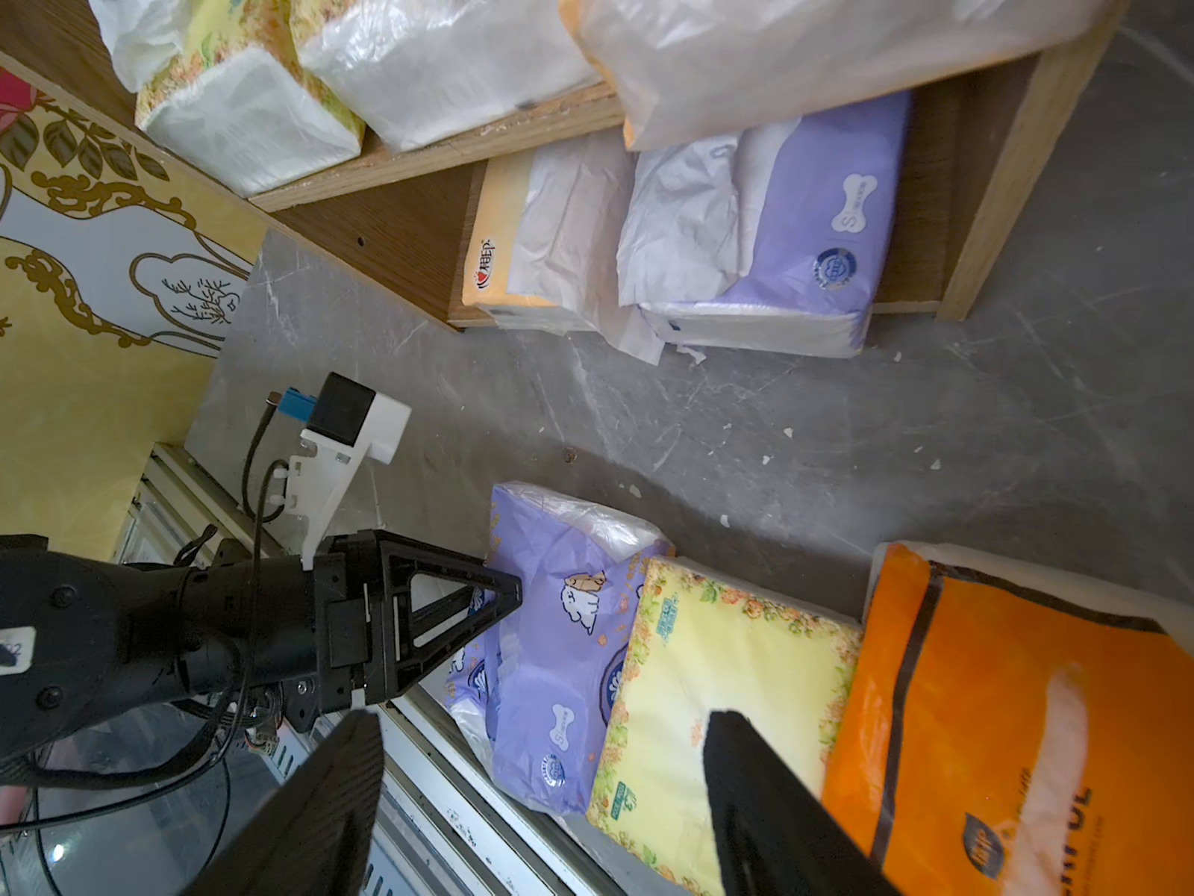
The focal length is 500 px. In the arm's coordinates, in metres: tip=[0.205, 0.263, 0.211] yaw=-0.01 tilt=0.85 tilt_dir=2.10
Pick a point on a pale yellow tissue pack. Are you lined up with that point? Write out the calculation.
Pale yellow tissue pack: at (730, 645)
Spot straight below the gripper: (709, 651)
Offset right in the image ≈ 0.009 m
Offset up in the image ≈ 0.002 m
Image right, in the arm's axes = (cos(yaw), sin(yaw)) = (cos(-0.01), sin(-0.01)) = (1.000, -0.010)
Image up, in the arm's axes = (-sin(yaw), cos(yaw)) = (0.010, 1.000)
Move = offset right × image right + offset up × image up = 0.009 × (1.000, -0.010) + 0.002 × (0.010, 1.000) = (0.009, 0.002) m
Target = tip + move = (0.205, 0.263) + (0.009, 0.002) = (0.214, 0.265) m
Distance to move = √(0.009² + 0.002²) = 0.009 m
Lined up (within 0.02 m)? 0.009 < 0.02, so yes
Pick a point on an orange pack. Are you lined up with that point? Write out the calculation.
Orange pack: at (1034, 760)
Spot straight below the gripper: (709, 651)
Offset right in the image ≈ 0.097 m
Offset up in the image ≈ -0.020 m
Image right, in the arm's axes = (cos(yaw), sin(yaw)) = (cos(-0.01), sin(-0.01)) = (1.000, -0.010)
Image up, in the arm's axes = (-sin(yaw), cos(yaw)) = (0.010, 1.000)
Move = offset right × image right + offset up × image up = 0.097 × (1.000, -0.010) + (-0.020) × (0.010, 1.000) = (0.097, -0.021) m
Target = tip + move = (0.205, 0.263) + (0.097, -0.021) = (0.302, 0.242) m
Distance to move = √(0.097² + (-0.021)²) = 0.099 m
Lined up (within 0.02 m)? 0.099 ≥ 0.02, so no
